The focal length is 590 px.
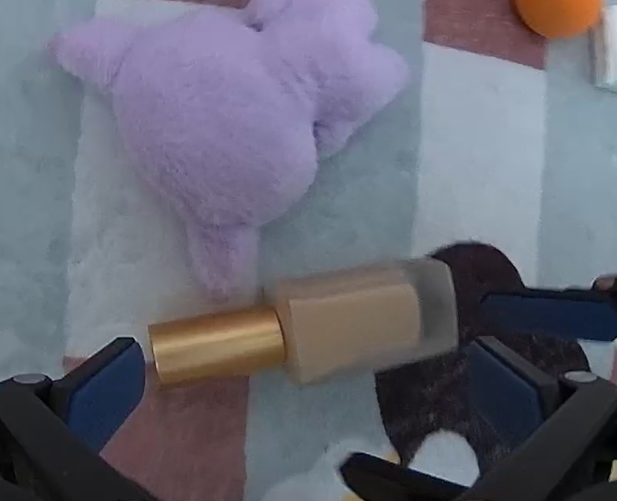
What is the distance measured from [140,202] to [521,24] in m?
0.19

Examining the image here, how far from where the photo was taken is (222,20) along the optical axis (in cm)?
18.3

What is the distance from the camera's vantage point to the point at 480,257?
0.824 feet

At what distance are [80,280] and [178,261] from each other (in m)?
0.04

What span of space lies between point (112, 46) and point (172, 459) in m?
0.15

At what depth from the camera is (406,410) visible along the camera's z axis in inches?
9.67

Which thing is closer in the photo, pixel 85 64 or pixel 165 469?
pixel 85 64

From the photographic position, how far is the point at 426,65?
0.779 feet

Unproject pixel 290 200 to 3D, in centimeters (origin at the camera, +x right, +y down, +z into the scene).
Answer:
(-0.6, -1.7, 19.8)

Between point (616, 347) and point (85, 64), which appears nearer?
point (85, 64)

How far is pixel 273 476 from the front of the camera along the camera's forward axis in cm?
22.9

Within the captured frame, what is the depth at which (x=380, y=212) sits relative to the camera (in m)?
0.23

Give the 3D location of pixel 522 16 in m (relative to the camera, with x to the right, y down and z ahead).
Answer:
(0.099, -0.106, 0.241)

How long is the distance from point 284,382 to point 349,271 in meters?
0.05

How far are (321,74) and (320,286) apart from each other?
0.07 m

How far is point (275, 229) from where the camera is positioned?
0.22 meters

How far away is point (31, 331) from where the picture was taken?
0.647 ft

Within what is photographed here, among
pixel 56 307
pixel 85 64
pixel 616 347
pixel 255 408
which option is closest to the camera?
pixel 85 64

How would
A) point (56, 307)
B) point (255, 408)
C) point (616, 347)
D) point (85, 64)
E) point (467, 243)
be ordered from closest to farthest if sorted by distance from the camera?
point (85, 64) → point (56, 307) → point (255, 408) → point (467, 243) → point (616, 347)

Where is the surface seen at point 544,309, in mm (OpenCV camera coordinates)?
(81, 21, 191)

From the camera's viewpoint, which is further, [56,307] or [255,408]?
[255,408]

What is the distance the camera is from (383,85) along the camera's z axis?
20.4cm

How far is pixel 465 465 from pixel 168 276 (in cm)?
16.2
